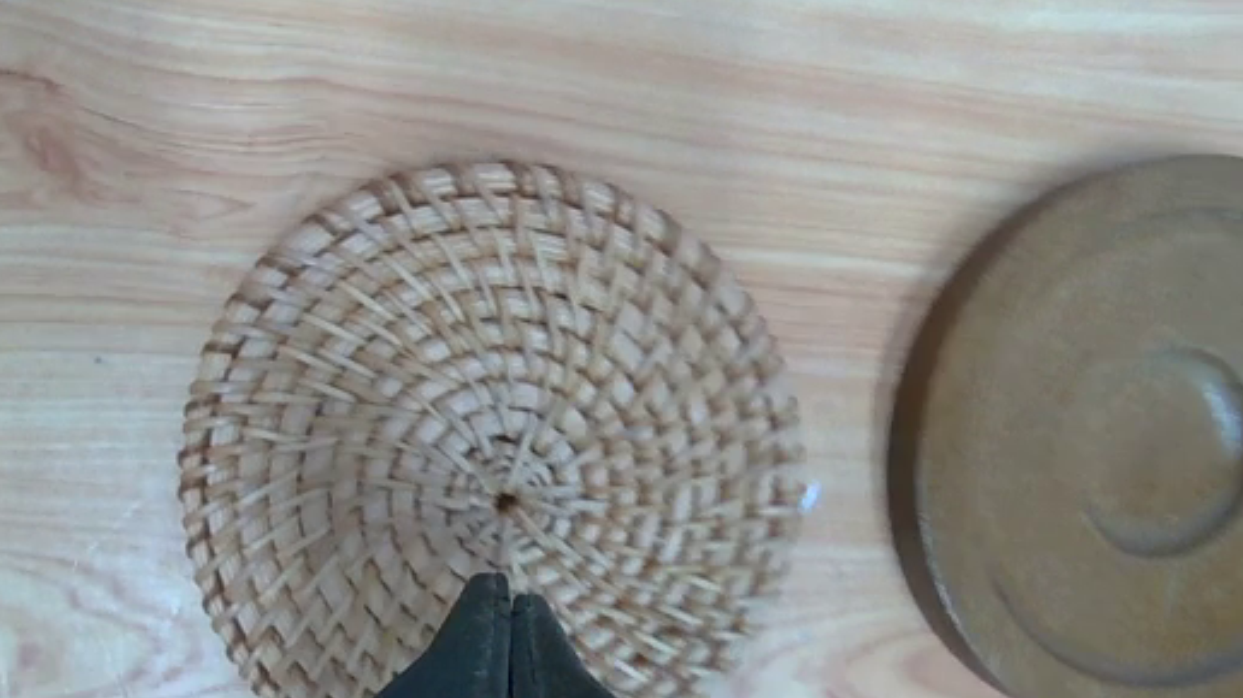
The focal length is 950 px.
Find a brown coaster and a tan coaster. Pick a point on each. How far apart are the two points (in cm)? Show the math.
Brown coaster: pixel (1080, 501), depth ≈ 17.6 cm
Tan coaster: pixel (490, 369), depth ≈ 15.7 cm
Difference across the image ≈ 11.3 cm
Depth difference = 17.6 − 15.7 = 1.9 cm
Total distance = √(difference across the image² + depth difference²) = √(11.3² + 1.9²) = 11.5 cm
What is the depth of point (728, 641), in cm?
17.1
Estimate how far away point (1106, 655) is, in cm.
18.0
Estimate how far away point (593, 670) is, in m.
0.167
